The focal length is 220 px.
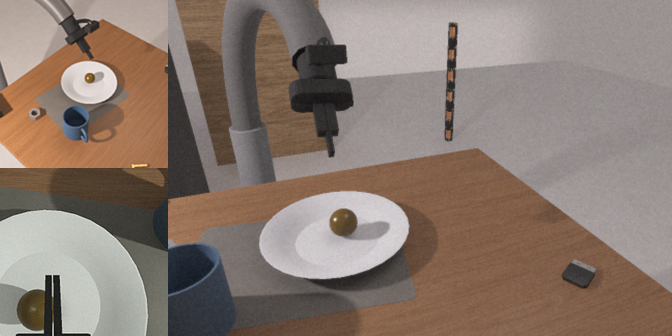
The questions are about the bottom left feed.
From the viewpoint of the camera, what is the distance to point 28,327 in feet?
0.699

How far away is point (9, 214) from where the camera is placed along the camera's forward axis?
0.274 meters

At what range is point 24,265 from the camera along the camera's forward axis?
0.847 feet

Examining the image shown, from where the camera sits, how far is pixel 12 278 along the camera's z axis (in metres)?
0.251

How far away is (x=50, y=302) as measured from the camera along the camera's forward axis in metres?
0.096

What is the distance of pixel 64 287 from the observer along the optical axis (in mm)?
262

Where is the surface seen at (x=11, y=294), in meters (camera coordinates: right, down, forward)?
(-0.088, 0.051, 0.246)

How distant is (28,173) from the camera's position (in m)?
0.296

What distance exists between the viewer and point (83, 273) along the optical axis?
10.71 inches

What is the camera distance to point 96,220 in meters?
0.299
